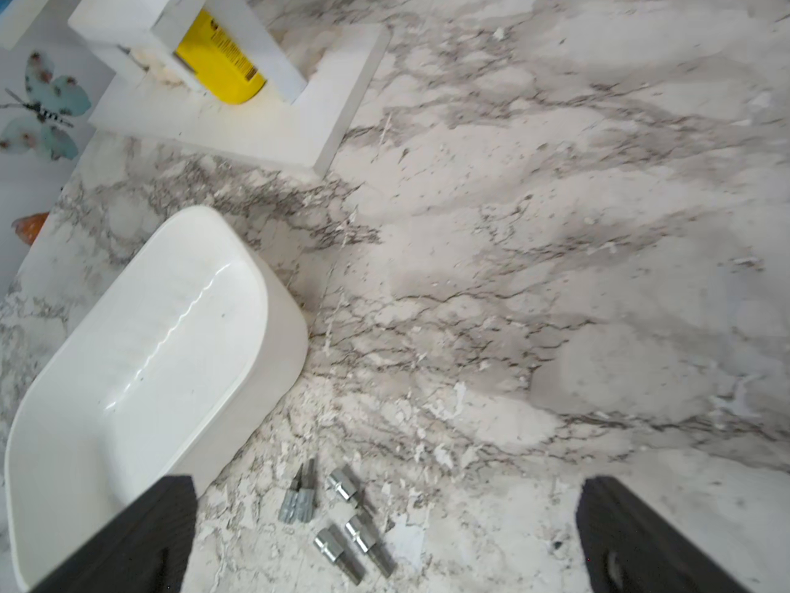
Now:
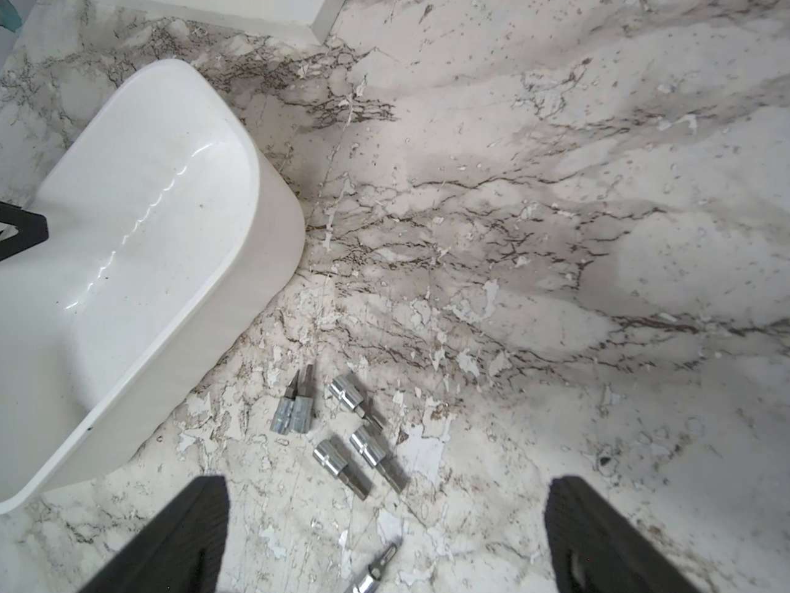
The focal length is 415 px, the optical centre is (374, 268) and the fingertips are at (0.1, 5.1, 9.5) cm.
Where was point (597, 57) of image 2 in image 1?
[537, 194]
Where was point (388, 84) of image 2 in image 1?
[375, 213]
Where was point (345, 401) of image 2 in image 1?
[341, 492]
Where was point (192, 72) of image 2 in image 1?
[215, 213]
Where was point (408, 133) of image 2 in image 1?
[391, 254]
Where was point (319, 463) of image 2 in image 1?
[320, 550]
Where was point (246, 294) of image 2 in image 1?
[260, 394]
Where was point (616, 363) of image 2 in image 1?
[563, 456]
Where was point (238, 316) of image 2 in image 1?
[253, 414]
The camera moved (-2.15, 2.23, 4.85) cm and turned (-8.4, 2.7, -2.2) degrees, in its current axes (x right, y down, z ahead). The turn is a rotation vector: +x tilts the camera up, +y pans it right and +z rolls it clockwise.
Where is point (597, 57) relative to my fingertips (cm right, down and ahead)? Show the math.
Same point in image 1: (537, 194)
Lens distortion: small, but non-square pixels can throw off triangulation
Estimated depth ≈ 21.7 cm
Right of the camera ≈ 11.6 cm
Down from the camera ≈ -10.3 cm
From the fingertips = (right, down, depth) − fingertips = (11.6, -10.3, 21.7) − (0.1, 5.1, 9.5) = (11.5, -15.4, 12.2) cm
Would the fingertips close on that exact spot? no
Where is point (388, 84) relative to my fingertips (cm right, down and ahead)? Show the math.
Same point in image 1: (375, 213)
Lens distortion: small, but non-square pixels can throw off triangulation
Estimated depth ≈ 26.4 cm
Right of the camera ≈ 0.9 cm
Down from the camera ≈ -10.9 cm
From the fingertips = (right, down, depth) − fingertips = (0.9, -10.9, 26.4) − (0.1, 5.1, 9.5) = (0.8, -16.0, 16.9) cm
Would the fingertips close on that exact spot? no
